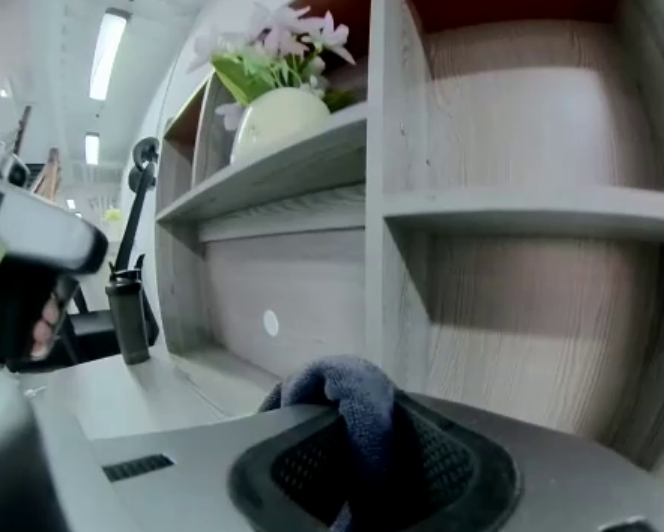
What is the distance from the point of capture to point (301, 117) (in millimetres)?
214

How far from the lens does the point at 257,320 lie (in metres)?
0.46

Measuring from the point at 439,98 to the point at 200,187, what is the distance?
0.33 m

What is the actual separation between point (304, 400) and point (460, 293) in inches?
7.81

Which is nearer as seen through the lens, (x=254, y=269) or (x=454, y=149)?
(x=454, y=149)

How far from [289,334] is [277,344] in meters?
0.05

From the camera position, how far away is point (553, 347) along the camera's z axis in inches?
5.95

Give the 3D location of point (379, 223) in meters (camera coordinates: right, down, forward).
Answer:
(0.027, -0.026, 0.132)

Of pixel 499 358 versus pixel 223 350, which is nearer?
pixel 499 358

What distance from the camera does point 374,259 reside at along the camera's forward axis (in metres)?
0.13

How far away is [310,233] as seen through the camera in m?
0.35

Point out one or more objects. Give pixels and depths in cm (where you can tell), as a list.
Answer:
- black bottle (129, 310)
- dark blue cloth (361, 423): 7.2 cm

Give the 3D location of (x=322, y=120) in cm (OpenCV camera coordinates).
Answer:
(-1.1, -10.8, 15.8)

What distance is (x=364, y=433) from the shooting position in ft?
0.23

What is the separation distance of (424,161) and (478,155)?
6.9 centimetres

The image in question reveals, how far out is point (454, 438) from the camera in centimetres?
5.2

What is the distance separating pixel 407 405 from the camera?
77 millimetres
